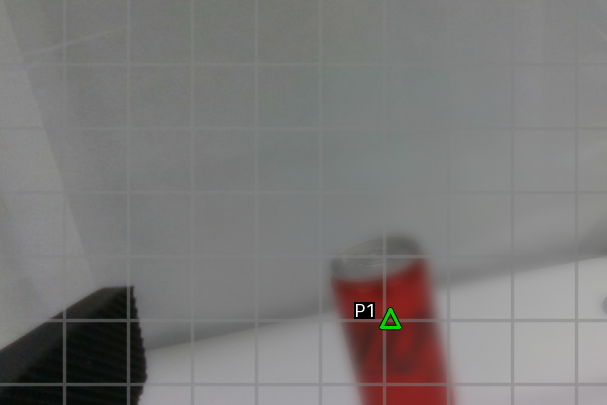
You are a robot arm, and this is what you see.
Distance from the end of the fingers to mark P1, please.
~19.1 cm

